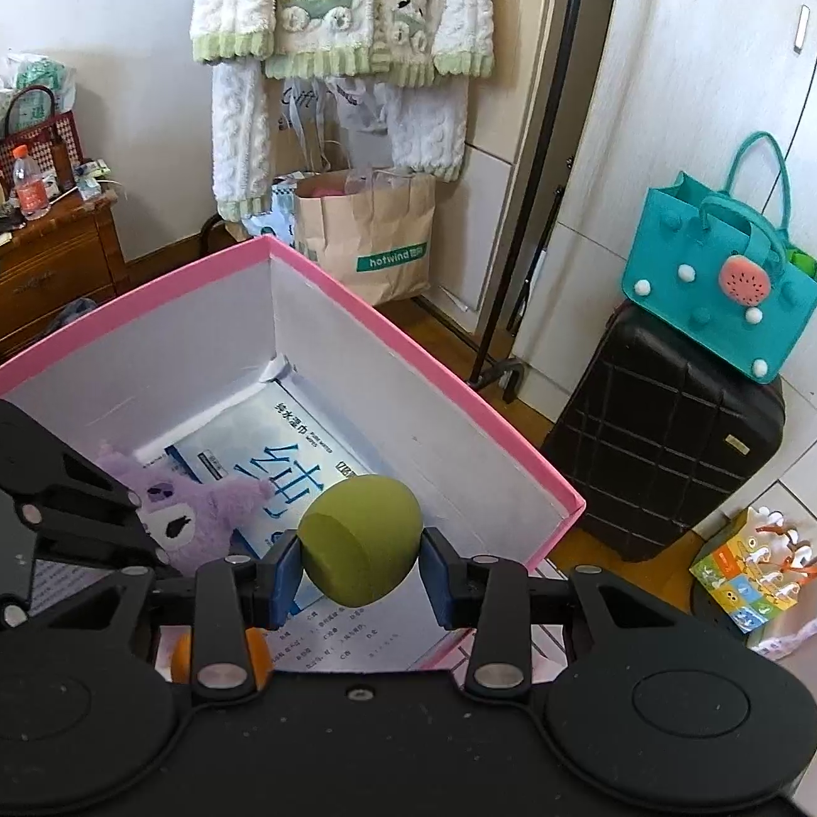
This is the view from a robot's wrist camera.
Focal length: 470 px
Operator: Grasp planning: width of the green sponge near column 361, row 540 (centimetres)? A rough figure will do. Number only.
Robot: 4
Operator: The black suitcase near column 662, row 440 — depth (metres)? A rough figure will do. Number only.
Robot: 0.66
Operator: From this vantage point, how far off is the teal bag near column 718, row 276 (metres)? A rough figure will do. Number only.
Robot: 0.47
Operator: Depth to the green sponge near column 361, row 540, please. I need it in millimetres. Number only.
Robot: 125
